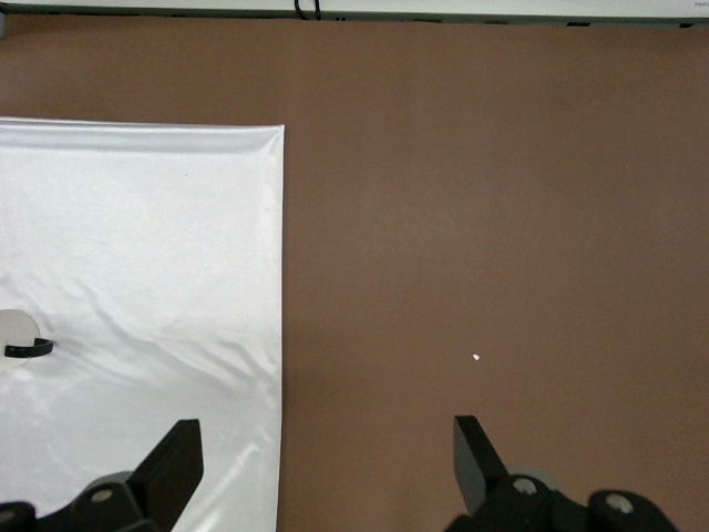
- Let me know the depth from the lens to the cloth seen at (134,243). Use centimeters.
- about 65.1 cm
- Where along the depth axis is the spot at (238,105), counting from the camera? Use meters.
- about 0.658 m
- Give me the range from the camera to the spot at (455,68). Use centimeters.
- about 66.8 cm
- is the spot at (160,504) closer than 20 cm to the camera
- yes
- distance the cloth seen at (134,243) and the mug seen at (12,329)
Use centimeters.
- about 22.3 cm
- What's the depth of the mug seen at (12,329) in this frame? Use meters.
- about 0.641 m
